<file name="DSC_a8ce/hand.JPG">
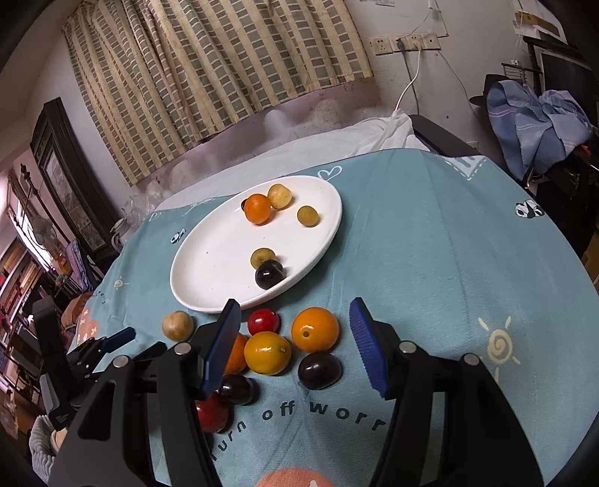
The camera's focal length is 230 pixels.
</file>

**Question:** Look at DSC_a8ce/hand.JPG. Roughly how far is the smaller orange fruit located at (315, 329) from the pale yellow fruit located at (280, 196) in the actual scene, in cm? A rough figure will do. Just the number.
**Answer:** 23

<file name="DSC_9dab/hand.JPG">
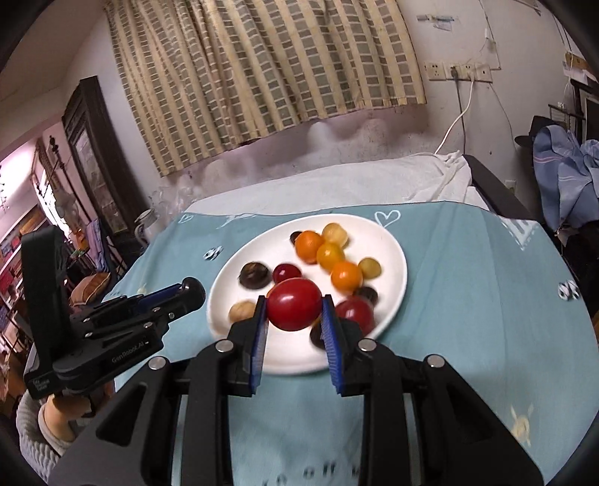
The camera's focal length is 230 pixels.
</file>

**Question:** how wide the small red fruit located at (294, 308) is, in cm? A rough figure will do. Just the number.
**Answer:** 3

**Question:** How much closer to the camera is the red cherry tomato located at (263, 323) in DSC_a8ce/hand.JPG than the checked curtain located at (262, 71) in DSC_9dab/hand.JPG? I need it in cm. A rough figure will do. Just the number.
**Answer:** 52

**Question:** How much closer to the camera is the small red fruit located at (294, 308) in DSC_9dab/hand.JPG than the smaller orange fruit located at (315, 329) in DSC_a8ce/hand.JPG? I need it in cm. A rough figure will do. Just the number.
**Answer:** 5

